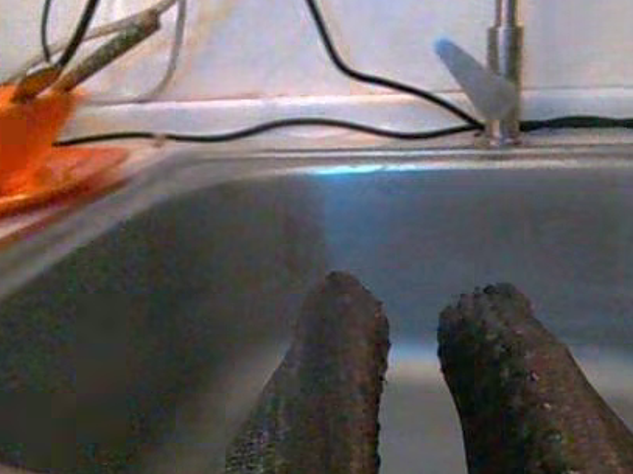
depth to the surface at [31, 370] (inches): 11.2
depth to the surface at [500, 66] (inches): 17.9
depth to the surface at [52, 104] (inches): 15.5
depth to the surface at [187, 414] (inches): 16.2
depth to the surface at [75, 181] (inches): 16.0
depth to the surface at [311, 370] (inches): 2.9
